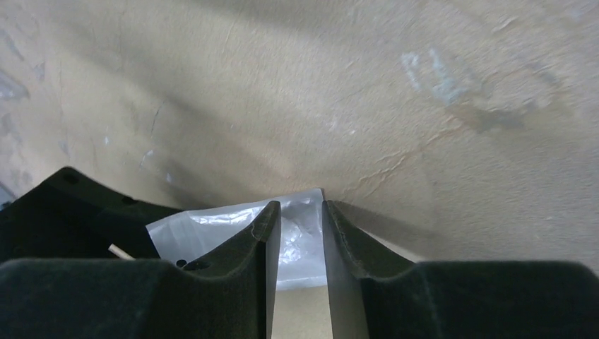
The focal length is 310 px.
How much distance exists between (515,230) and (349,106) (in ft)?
0.254

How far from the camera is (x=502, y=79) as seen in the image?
0.094 metres

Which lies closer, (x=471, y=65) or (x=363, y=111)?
(x=471, y=65)

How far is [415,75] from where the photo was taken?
107 millimetres

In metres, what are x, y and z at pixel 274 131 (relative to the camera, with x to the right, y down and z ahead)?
(-0.015, -0.021, 0.149)

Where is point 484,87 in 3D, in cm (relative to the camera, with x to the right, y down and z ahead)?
(5.8, -2.8, 9.8)

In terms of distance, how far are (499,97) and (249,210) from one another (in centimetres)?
12.6

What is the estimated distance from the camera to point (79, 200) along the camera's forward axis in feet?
0.537

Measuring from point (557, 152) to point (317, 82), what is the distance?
0.283 ft

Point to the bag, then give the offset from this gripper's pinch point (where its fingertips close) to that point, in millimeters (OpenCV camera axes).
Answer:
[304, 236], offset (1, 18, 14)

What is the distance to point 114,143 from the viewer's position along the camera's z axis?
230 millimetres

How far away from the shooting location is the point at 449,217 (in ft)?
0.401

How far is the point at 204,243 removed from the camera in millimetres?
174

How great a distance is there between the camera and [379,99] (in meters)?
0.117

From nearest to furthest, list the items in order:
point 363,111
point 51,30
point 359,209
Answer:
point 363,111, point 359,209, point 51,30

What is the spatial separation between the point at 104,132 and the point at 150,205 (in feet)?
0.312

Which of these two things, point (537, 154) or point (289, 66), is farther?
point (289, 66)

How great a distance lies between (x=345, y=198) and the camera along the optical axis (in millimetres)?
144
